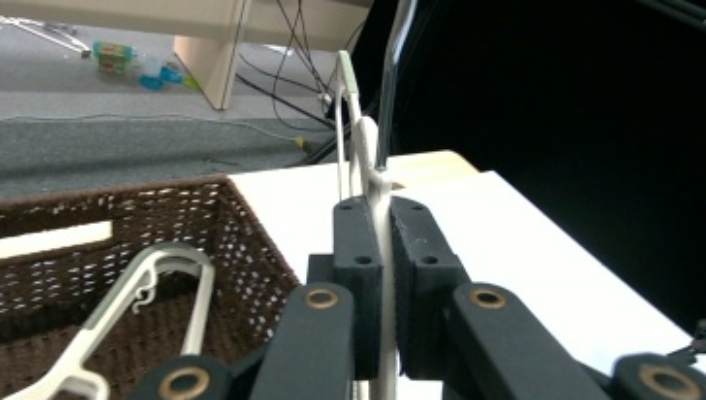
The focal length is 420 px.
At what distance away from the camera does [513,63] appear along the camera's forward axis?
51.01 inches

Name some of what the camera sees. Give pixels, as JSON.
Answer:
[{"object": "hanger", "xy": [386, 290]}]

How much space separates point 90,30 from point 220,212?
213.3 cm

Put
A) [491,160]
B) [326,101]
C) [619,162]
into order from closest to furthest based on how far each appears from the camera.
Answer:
[619,162], [491,160], [326,101]

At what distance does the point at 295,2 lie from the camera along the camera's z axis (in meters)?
1.676

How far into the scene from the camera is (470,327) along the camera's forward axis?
64 millimetres

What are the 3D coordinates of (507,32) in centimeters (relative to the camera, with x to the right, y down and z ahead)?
(47.2, -51.4, 129.7)

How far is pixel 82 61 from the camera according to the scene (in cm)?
174.3

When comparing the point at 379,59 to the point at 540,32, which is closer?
the point at 540,32

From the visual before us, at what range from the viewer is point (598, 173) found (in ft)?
3.793

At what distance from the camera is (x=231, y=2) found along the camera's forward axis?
5.115 feet

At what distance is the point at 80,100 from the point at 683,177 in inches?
75.45

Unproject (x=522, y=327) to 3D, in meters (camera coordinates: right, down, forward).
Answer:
(0.025, 0.019, 0.063)

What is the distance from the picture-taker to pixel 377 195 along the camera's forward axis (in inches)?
4.31

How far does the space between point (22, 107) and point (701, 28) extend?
1959 mm

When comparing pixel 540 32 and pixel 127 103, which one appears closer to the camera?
pixel 540 32

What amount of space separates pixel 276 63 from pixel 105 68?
3.055 ft

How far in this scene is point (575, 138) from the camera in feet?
3.903
